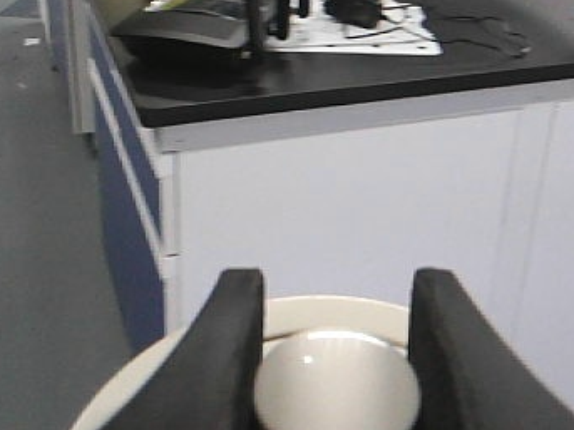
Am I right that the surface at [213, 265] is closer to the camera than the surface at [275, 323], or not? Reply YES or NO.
NO
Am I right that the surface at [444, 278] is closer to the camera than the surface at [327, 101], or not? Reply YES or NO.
YES
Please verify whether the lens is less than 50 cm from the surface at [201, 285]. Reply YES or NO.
NO
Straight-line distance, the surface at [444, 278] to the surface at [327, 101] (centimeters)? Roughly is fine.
93
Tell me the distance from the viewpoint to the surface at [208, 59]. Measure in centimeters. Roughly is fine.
107
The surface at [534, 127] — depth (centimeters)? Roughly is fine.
117
